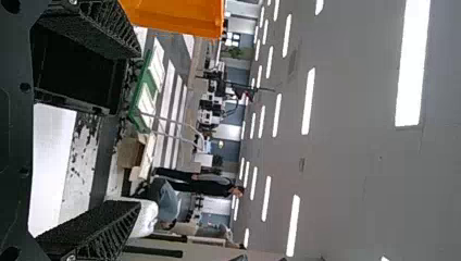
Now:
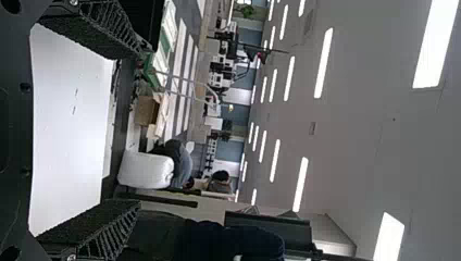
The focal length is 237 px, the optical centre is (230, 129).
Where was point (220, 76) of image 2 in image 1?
[209, 113]
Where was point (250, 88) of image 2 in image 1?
[240, 124]
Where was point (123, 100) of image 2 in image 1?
[105, 143]
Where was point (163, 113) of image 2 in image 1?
[149, 154]
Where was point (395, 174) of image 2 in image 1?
[388, 214]
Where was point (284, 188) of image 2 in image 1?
[276, 229]
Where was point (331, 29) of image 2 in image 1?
[313, 69]
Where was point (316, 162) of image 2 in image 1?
[308, 200]
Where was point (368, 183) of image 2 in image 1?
[361, 223]
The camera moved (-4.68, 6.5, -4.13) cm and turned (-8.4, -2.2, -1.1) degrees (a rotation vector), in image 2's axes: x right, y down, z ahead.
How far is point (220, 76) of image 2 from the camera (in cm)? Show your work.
In image 1: (209, 113)
Lens distortion: small
Without the rotation = (209, 113) rotated by (8.4, 2.2, 1.1) degrees = (218, 77)
Shift in x = 218 - 220 = -2 px, too small to triangulate
Estimated depth ~ 921.3 cm
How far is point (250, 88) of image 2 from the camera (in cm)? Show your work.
In image 1: (240, 124)
Lens distortion: small
Without the rotation = (240, 124) rotated by (8.4, 2.2, 1.1) degrees = (250, 89)
Shift in y = 89 - 88 = 1 px, too small to triangulate
Estimated depth ~ 1191.1 cm
